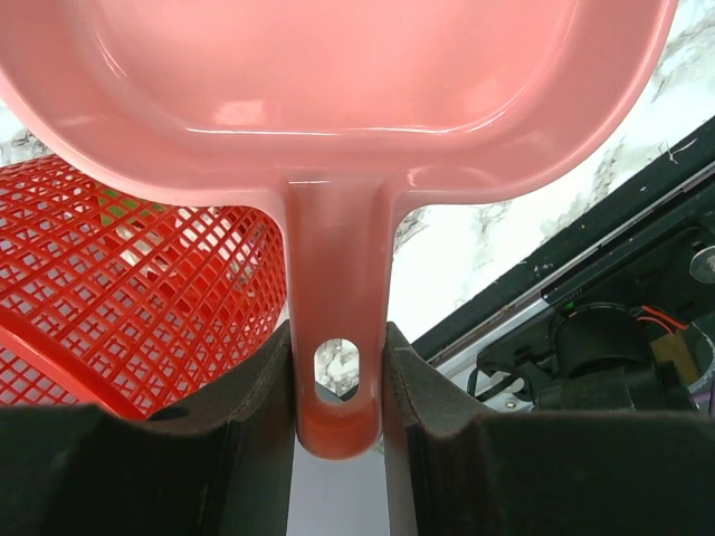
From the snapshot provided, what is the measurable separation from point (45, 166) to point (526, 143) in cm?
23.6

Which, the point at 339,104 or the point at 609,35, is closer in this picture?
the point at 609,35

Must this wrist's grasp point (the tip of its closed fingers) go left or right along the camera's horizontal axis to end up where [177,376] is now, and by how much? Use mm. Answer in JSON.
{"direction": "left", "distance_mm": 72}

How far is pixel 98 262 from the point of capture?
18.1 centimetres

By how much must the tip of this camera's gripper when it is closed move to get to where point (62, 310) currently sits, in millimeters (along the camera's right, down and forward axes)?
(-105, -5, 12)

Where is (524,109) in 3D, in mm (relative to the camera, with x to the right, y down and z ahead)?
(44, -44, 116)

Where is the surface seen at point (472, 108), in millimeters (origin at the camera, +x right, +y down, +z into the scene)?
(31, -46, 121)

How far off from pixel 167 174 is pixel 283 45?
0.157 ft

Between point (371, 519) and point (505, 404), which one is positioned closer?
point (505, 404)

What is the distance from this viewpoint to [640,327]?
1.064 ft

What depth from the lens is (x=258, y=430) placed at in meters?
0.076

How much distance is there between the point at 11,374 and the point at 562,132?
383 millimetres

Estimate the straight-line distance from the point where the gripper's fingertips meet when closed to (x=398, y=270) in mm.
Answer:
216

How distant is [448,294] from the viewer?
0.363 meters

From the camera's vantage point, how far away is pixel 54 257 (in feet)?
0.552

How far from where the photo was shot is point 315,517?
42.3cm

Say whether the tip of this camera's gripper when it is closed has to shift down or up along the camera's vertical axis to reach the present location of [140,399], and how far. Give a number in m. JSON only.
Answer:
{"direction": "down", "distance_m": 0.029}

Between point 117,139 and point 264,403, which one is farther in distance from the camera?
point 117,139

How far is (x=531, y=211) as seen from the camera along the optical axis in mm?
305

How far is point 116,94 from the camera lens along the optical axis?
0.361 feet

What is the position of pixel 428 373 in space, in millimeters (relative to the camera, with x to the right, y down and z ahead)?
(15, 22, 94)

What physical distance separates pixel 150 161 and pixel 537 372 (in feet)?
1.194

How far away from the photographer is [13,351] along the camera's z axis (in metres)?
0.139

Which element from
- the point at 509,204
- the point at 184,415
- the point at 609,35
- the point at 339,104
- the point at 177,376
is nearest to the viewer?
the point at 184,415

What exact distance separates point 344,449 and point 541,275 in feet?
0.895

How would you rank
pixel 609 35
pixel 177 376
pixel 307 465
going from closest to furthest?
pixel 609 35 → pixel 177 376 → pixel 307 465

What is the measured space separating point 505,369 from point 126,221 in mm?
321
